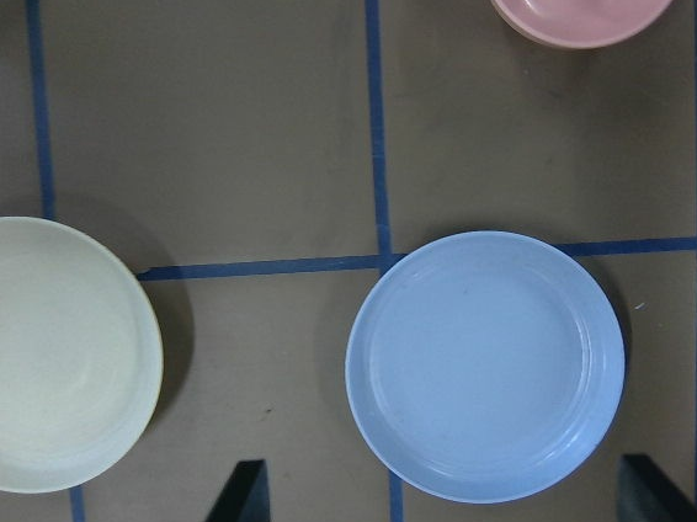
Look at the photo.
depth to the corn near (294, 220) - can't see any corn
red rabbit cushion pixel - not found
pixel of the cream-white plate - (68, 357)
